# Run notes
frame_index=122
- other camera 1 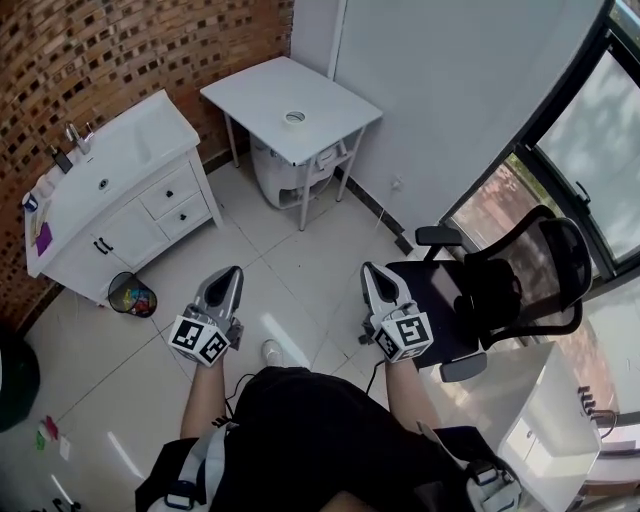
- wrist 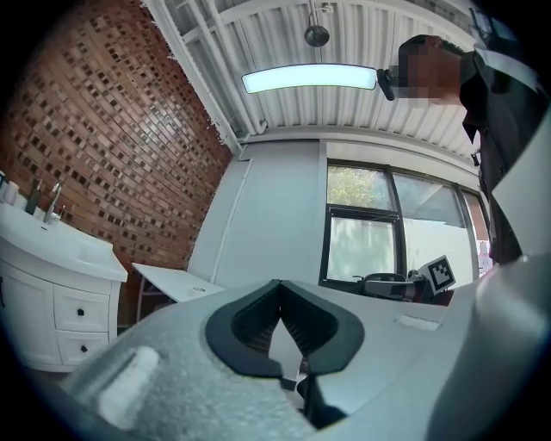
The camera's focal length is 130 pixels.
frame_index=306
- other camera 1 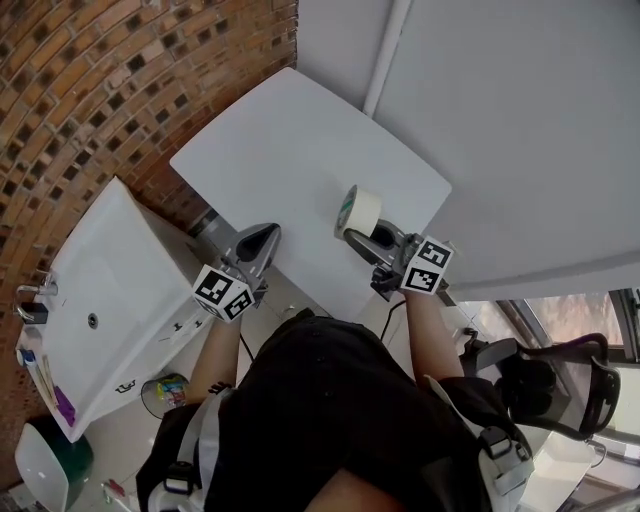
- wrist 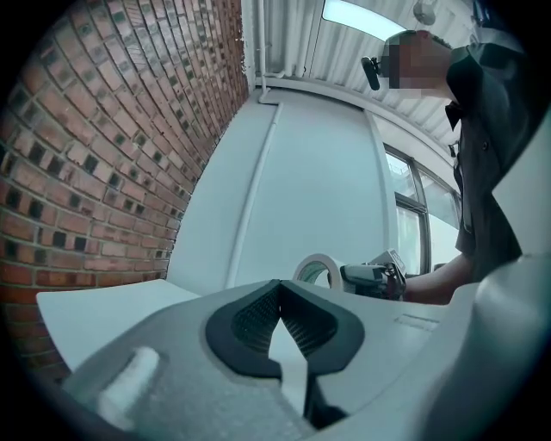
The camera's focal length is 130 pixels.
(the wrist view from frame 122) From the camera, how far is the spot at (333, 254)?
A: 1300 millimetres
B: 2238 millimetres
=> A
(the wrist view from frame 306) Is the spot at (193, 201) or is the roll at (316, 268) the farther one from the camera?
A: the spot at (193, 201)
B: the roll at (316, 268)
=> A
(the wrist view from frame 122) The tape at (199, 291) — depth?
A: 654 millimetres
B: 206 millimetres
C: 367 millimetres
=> A
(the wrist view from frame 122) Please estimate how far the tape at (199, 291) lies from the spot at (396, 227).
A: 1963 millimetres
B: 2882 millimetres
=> A
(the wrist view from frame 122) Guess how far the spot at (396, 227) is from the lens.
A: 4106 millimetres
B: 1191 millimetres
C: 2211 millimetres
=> B
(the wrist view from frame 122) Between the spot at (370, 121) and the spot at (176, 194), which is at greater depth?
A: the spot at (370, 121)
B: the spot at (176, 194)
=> A
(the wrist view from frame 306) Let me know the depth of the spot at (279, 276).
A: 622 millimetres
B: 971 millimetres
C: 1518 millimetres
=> A
